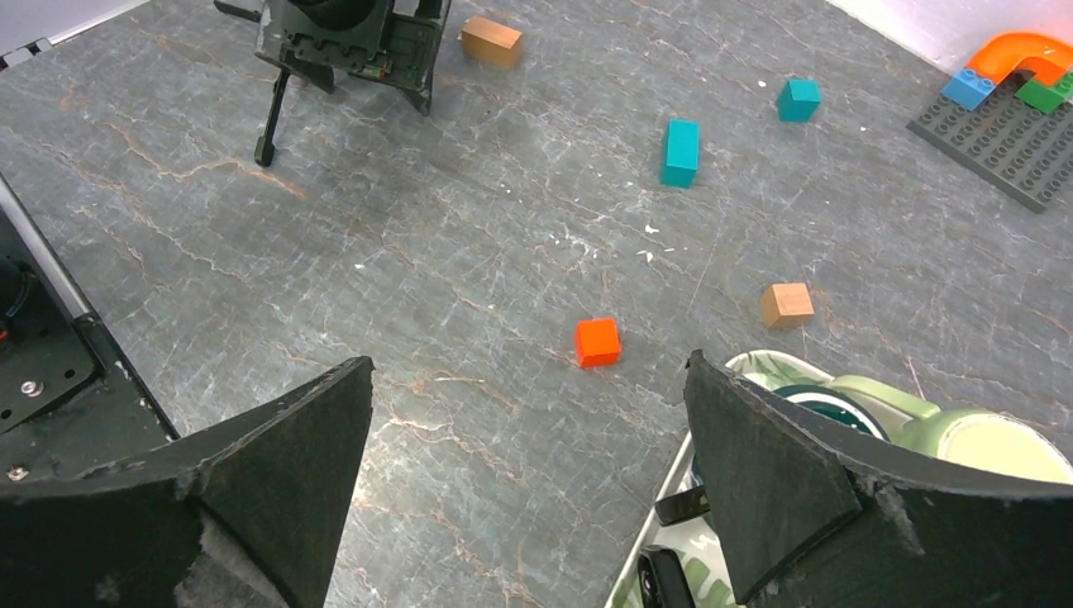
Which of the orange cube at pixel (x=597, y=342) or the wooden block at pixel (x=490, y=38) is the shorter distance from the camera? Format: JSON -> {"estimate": "orange cube"}
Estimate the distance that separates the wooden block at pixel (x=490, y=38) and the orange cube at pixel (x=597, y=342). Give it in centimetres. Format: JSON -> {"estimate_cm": 29.9}
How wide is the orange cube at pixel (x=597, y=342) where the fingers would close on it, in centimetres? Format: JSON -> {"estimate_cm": 2.9}
